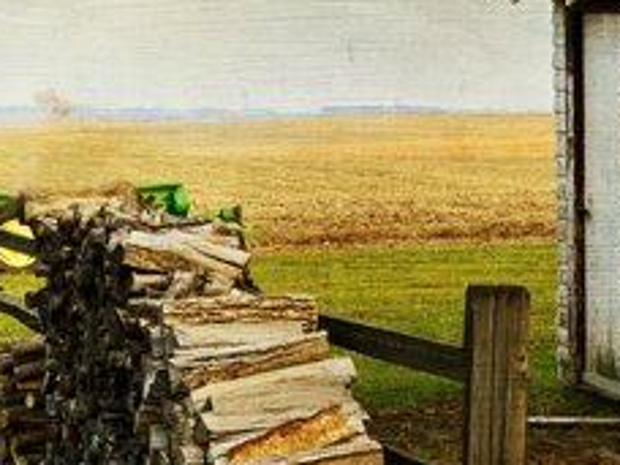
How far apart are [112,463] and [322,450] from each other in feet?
8.32

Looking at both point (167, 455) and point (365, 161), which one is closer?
point (167, 455)

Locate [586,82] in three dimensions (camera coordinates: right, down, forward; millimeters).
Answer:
(2355, -1276, 16739)

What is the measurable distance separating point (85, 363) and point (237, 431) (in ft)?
10.0

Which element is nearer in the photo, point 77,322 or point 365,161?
point 77,322

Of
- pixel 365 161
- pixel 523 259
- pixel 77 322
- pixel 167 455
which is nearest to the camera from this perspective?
pixel 167 455

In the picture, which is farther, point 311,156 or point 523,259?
point 311,156

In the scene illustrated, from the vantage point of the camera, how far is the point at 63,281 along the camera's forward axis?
1205 cm

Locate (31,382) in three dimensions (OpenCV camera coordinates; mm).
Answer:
(-1862, 1000, 13212)

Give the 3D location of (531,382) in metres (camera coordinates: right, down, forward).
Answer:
(1.98, 1.33, 17.50)

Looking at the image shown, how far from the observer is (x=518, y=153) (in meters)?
59.0

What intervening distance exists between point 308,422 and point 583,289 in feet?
28.8

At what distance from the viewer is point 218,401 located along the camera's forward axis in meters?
8.59

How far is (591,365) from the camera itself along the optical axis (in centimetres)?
1699

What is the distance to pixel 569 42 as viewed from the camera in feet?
55.2

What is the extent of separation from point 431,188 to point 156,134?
980 inches

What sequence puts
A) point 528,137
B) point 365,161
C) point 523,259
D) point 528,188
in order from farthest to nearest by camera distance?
point 528,137 > point 365,161 > point 528,188 > point 523,259

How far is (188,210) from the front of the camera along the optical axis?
28152 mm

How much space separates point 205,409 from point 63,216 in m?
3.67

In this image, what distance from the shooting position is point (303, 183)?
4927 cm

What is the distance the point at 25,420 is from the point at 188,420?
4.41 meters

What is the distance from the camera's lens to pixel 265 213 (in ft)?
134

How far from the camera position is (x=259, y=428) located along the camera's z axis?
8.45 m
